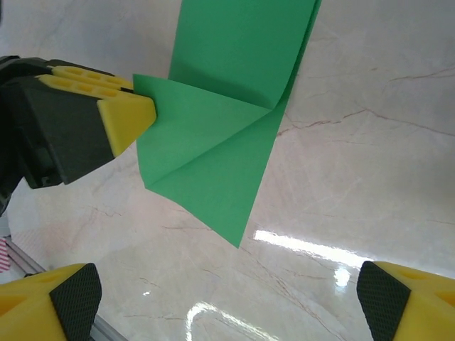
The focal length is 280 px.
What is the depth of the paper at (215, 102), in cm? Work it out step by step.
Physical span ~ 9.5 cm
Edge pixels: (134, 75), (279, 124)
Span in pixels = sqrt((279 - 134)**2 + (124 - 75)**2) = 153 px
Distance = focal length * physical span / span in pixels = 280 * 9.5 / 153 = 17.4 cm
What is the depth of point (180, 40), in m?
0.193
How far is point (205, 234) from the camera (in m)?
0.208
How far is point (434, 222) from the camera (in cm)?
11.6
